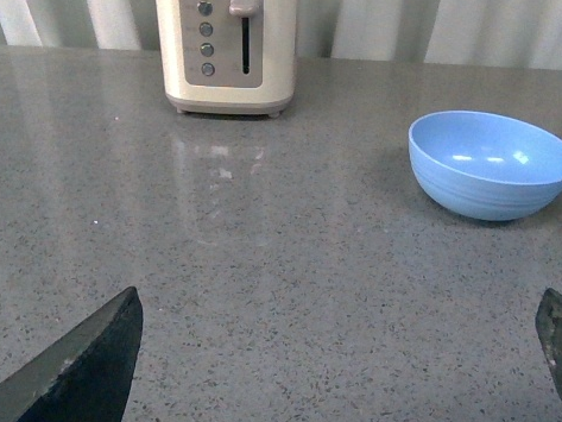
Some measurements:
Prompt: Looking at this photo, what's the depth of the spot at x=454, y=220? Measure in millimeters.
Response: I'd say 391 millimeters.

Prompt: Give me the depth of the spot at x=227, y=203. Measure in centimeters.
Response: Somewhere near 40.5 centimeters.

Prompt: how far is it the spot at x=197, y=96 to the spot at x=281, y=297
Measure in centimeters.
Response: Approximately 29.7 centimeters.

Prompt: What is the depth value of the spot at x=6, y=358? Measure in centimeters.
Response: The depth is 26.8 centimeters.

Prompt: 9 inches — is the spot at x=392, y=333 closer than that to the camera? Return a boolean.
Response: false

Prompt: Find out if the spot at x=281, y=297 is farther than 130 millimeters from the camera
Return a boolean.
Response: true

